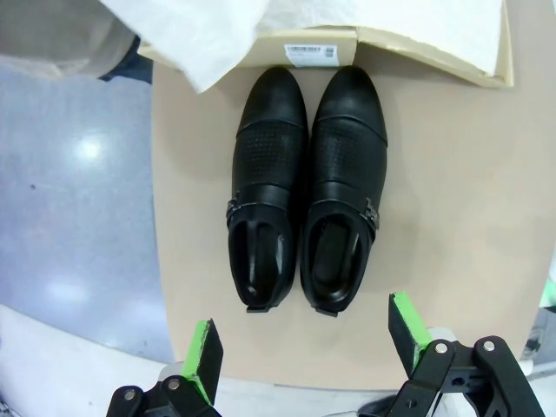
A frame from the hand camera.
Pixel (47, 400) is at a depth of sixty-eight inches.
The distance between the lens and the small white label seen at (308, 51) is eleven inches.
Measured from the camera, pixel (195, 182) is sixteen inches away.
